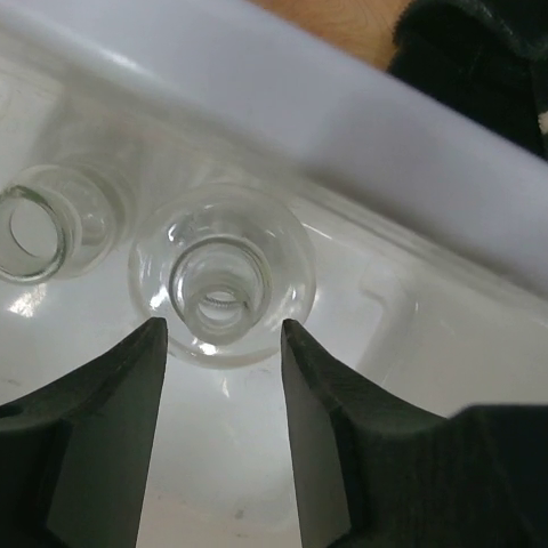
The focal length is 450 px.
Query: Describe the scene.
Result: A wrist camera looks down past two dark gripper fingers into a white container. Inside are clear glass pieces, one seen between the fingers and another to its left. Beyond the container's rim are a brown wood-like surface and something black.
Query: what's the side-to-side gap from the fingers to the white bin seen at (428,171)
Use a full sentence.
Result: Laterally, the white bin seen at (428,171) lies away from the gripper tips by 26 millimeters to the right.
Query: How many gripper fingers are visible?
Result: Two fingers
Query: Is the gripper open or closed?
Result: The gripper is open, with a gap between its fingers.
